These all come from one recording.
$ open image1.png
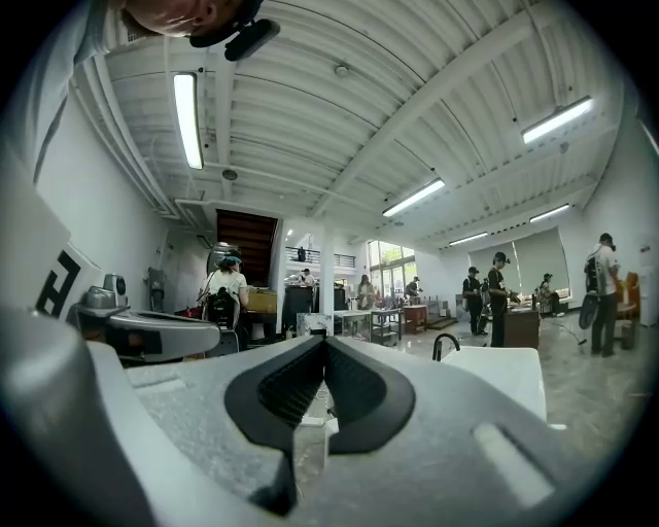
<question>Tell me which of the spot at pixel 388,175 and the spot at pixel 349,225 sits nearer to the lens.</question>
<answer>spot at pixel 388,175</answer>
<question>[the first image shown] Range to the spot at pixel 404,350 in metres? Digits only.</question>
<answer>2.64</answer>
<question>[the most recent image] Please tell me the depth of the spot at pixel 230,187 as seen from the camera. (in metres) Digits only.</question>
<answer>2.19</answer>
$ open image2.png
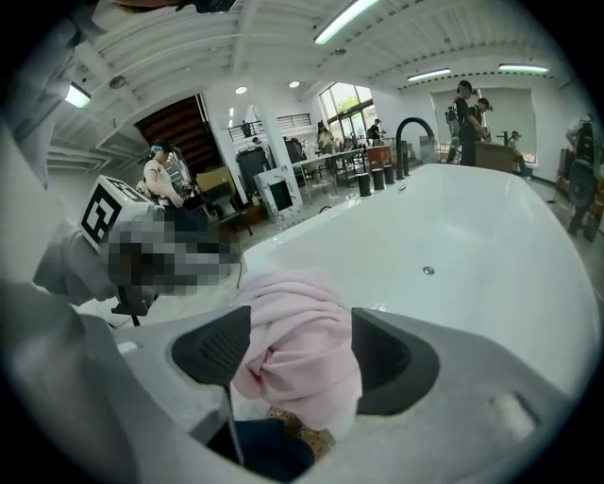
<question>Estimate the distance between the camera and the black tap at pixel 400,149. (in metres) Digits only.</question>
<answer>0.53</answer>
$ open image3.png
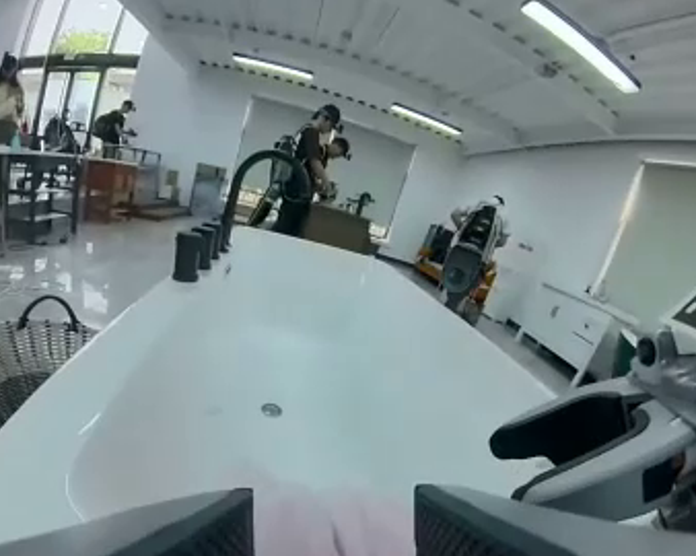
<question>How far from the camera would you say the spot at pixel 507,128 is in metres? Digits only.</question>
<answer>4.51</answer>
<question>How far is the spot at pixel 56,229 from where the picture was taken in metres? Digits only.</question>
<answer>2.45</answer>
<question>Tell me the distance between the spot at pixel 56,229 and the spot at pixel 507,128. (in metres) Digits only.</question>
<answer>5.97</answer>
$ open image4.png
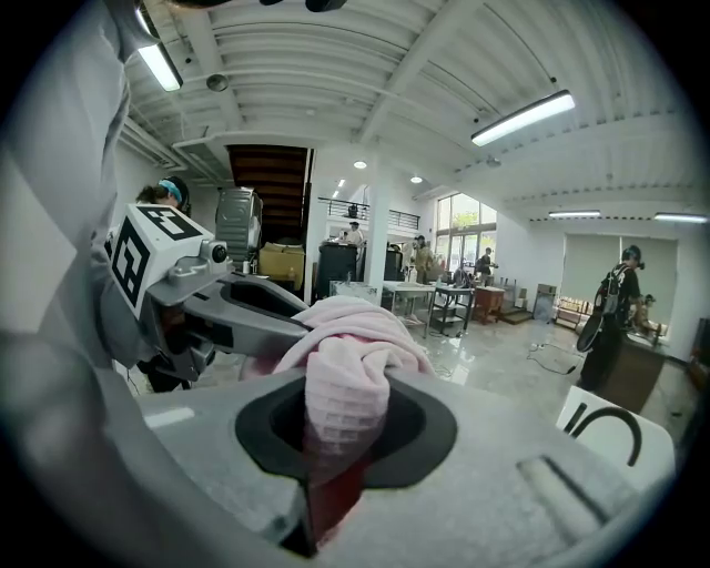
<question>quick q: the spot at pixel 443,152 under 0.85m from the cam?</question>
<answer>No</answer>
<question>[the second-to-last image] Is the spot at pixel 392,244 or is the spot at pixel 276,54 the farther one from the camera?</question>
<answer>spot at pixel 392,244</answer>
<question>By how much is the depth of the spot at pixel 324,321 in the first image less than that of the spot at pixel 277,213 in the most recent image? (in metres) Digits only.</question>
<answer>0.81</answer>
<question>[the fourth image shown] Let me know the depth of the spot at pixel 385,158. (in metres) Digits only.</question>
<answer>2.08</answer>
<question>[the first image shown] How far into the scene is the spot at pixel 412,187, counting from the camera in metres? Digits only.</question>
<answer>2.37</answer>
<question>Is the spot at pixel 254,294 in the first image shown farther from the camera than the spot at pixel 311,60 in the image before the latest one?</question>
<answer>No</answer>
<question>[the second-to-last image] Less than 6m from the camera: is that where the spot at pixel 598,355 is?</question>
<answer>Yes</answer>
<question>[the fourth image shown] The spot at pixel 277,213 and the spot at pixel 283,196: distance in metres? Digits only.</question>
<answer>0.43</answer>
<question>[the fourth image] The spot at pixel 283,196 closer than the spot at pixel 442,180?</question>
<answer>No</answer>
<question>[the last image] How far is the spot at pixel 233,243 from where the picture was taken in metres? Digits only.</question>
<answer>1.97</answer>
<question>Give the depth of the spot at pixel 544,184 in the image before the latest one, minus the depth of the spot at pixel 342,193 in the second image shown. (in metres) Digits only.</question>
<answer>1.37</answer>
